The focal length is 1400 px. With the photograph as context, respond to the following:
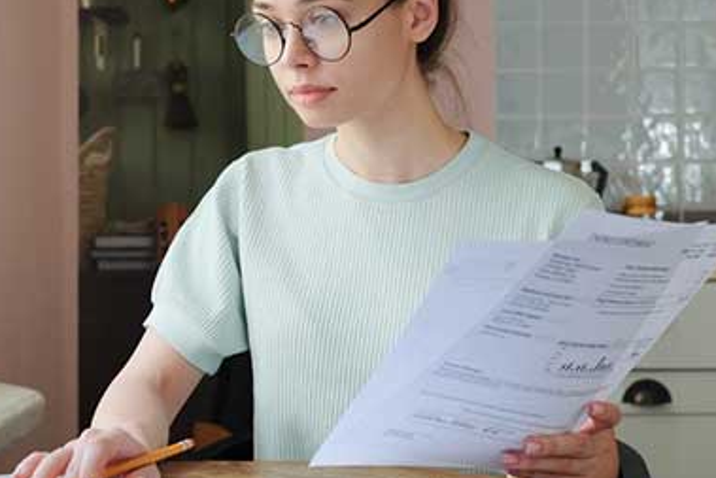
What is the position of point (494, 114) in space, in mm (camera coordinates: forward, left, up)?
(3962, -382, 351)

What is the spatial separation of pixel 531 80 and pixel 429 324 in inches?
118

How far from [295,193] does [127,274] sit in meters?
2.20

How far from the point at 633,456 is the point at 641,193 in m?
2.51

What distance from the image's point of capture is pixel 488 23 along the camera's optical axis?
12.9 ft

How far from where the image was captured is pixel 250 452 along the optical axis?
1.66 meters

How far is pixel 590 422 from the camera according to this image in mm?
1247

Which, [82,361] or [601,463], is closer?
[601,463]

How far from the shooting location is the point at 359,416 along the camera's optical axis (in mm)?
1160

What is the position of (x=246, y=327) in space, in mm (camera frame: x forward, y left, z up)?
(1679, 134, -107)

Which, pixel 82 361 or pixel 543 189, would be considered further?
pixel 82 361

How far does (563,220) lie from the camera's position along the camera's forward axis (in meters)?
1.64

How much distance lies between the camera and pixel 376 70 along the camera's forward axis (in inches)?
60.6

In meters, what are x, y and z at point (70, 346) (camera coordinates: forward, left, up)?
(3.45, 0.71, -0.27)

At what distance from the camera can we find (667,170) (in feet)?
12.9

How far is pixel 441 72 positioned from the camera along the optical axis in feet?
6.00

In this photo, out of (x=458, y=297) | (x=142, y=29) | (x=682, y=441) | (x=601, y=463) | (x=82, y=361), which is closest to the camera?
(x=458, y=297)

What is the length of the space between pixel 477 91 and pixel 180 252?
7.81ft

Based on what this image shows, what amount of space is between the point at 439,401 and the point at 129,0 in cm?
369

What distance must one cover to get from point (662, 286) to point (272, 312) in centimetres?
64

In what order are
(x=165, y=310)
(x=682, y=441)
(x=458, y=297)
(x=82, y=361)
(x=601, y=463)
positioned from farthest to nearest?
(x=82, y=361) > (x=682, y=441) > (x=165, y=310) > (x=601, y=463) > (x=458, y=297)

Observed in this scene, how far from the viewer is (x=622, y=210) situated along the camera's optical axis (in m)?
3.78
